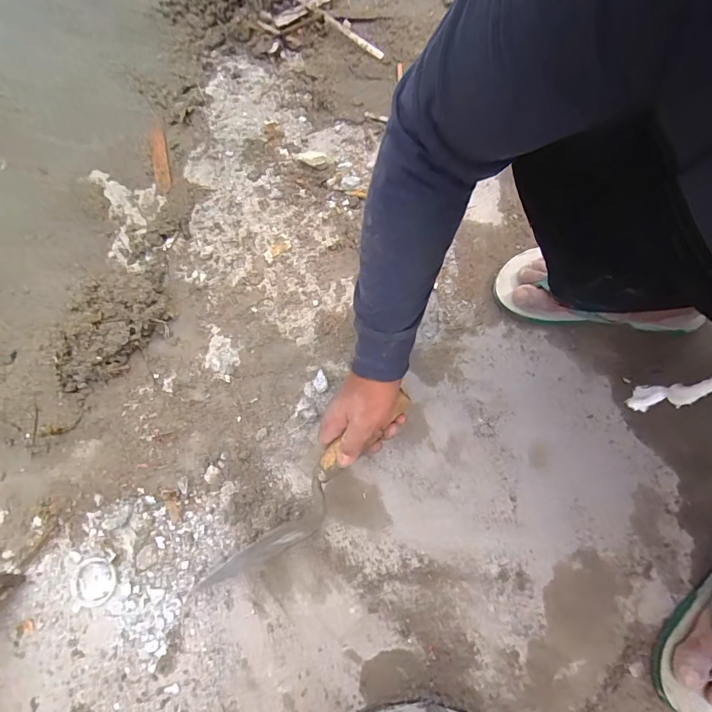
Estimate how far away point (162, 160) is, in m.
0.645
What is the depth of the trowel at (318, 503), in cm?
48.1
